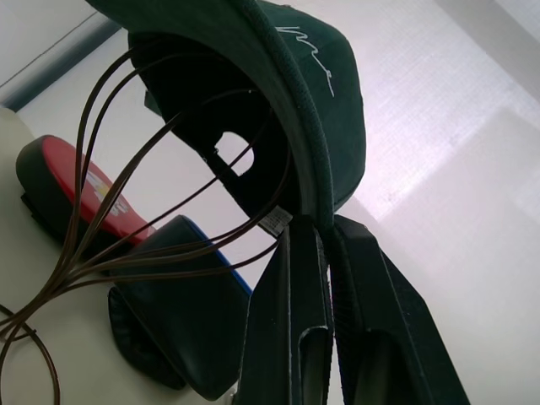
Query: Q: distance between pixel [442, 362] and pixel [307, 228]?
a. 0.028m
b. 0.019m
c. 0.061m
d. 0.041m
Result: d.
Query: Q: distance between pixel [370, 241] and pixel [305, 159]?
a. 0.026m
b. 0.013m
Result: a.
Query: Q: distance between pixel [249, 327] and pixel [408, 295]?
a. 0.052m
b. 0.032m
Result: b.
